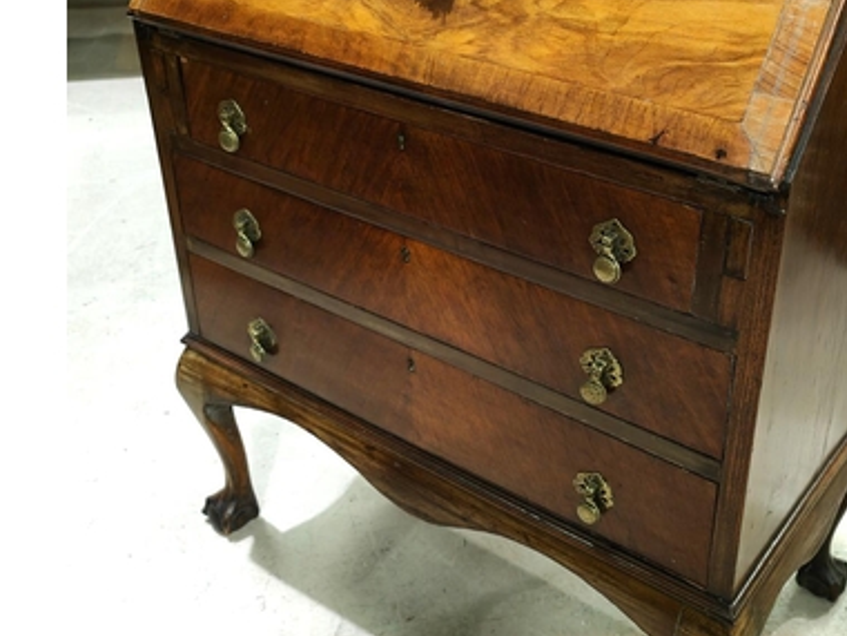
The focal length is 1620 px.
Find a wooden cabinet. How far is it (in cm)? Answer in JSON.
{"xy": [569, 155], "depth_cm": 147.3}
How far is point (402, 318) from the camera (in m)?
1.720
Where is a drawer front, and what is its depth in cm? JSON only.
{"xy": [469, 306], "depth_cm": 164.1}
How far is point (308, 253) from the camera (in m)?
1.781
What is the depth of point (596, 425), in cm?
159.6
